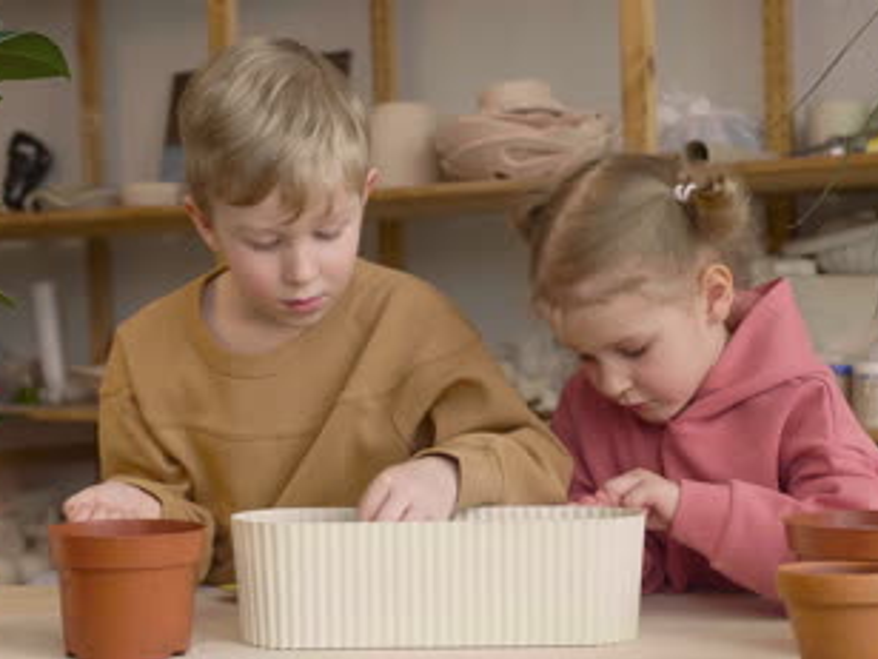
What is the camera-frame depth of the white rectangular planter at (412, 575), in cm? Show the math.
Edges: (235, 580), (641, 575)
Physical size across the view ≈ 26.1 cm
Size in the image = √((641 − 235)² + (580 − 575)²) = 406 px
Focal length ≈ 1510 px
Depth = focal length × physical size / size in the image = 1510 × 26.1 / 406 = 97.1 cm
